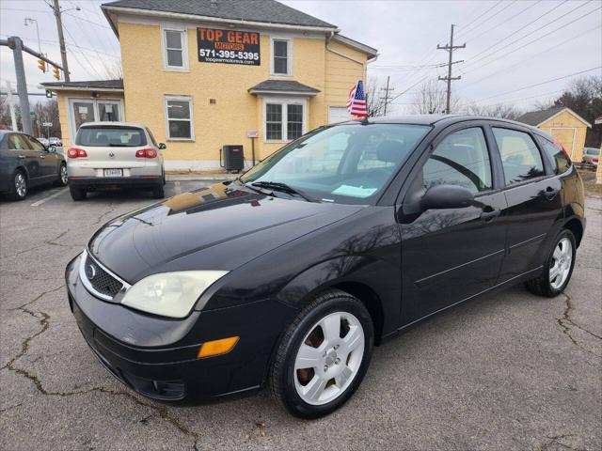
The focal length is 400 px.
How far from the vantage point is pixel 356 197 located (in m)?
2.38

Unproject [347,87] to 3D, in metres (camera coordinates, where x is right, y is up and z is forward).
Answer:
(2.00, 5.91, 17.22)

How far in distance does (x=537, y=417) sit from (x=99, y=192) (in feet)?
33.0

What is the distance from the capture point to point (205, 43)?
49.1ft

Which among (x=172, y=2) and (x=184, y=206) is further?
(x=172, y=2)

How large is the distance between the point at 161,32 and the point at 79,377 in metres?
14.8

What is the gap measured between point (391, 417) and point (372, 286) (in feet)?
2.33

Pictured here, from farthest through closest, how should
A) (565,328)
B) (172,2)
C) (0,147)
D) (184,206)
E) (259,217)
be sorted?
1. (172,2)
2. (0,147)
3. (565,328)
4. (184,206)
5. (259,217)

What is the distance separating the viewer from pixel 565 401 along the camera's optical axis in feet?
7.66

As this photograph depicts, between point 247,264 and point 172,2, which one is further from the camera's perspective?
point 172,2

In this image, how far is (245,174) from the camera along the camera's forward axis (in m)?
3.47

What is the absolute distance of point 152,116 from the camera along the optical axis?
14891 mm

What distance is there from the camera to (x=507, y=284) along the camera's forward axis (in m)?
3.22

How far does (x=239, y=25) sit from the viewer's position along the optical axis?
15.0 m

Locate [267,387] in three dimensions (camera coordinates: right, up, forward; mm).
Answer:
(-167, -810, 2006)

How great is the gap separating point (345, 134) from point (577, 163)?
35839mm

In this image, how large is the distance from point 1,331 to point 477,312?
377 centimetres

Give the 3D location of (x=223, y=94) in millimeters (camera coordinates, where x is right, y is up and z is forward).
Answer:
(-3001, 5074, 15539)

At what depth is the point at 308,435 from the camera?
2008 mm

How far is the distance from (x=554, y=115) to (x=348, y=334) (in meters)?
41.4

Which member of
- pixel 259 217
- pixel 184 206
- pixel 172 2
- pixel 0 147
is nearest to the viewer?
pixel 259 217

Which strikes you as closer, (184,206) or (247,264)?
(247,264)

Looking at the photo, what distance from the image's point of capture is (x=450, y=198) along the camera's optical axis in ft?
7.47
